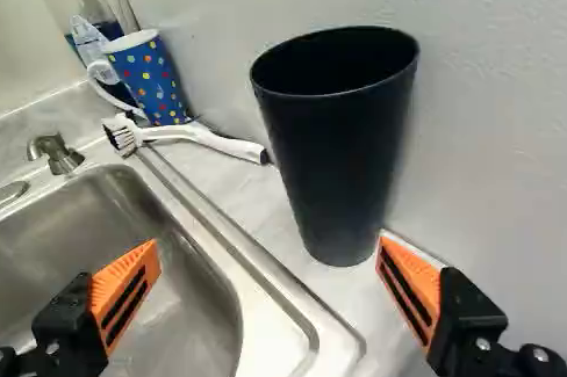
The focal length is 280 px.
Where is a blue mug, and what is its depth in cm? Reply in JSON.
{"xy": [140, 58], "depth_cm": 39.5}
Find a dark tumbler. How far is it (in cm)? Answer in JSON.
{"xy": [343, 142], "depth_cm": 13.9}
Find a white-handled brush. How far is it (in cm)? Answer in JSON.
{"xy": [123, 133], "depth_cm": 42.4}
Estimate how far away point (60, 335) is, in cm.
10.2
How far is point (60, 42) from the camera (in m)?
0.471
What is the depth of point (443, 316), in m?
0.113
